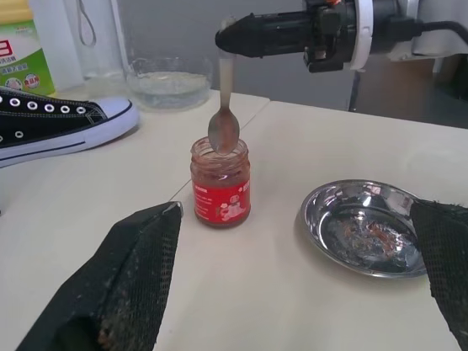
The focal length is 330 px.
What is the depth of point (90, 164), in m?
0.420
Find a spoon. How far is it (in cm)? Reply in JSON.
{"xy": [223, 129], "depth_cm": 28.4}
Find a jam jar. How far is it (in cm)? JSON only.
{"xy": [220, 176], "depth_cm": 29.4}
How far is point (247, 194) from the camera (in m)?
0.322
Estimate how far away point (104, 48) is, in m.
0.577
